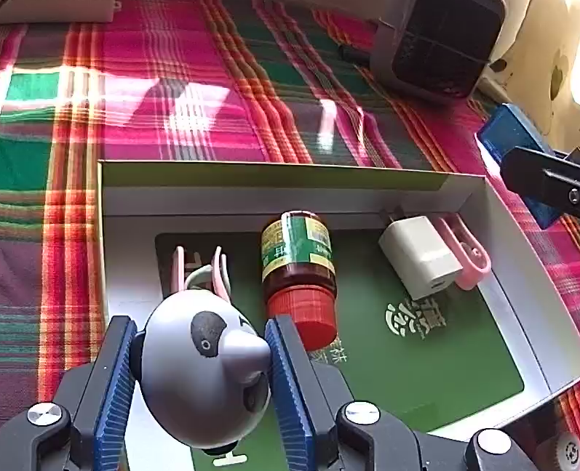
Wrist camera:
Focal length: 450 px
Is the camera closer to the small heater near (439, 39) than to the surface at (185, 396)? (Y/N)

N

What is the distance between the camera and the open box near (538, 301) (m)?

0.242

What's the camera depth reading for the red-capped bottle near (298, 272) (m)?

0.180

